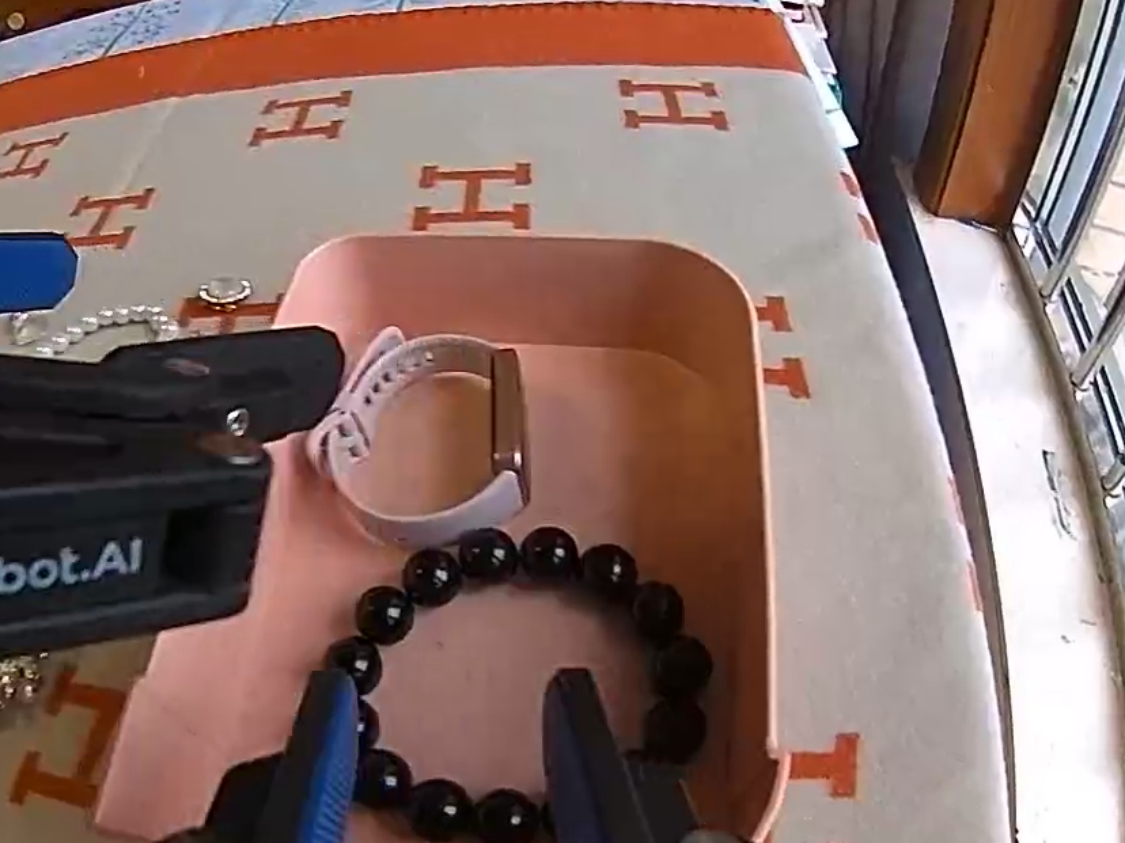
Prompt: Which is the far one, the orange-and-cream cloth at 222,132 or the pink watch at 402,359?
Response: The more distant is the orange-and-cream cloth.

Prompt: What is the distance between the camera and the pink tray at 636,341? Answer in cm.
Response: Maybe 24.5 cm.

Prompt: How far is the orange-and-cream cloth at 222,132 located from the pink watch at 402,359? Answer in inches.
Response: approx 8.3 in

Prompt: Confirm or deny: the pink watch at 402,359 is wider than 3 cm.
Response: Yes

